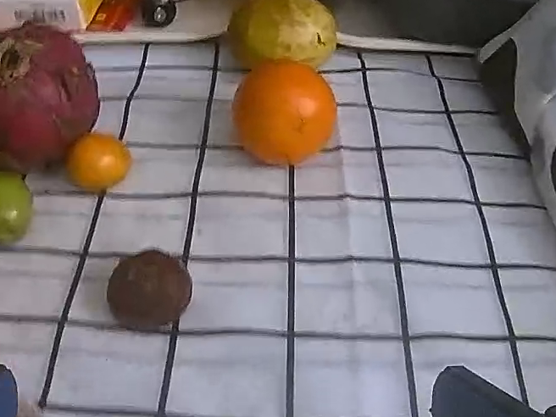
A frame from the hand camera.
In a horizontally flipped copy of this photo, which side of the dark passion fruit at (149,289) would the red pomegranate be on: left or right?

right

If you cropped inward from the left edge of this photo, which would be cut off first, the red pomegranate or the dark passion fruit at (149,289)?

the red pomegranate

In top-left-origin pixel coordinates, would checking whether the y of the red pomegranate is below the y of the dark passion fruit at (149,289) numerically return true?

yes

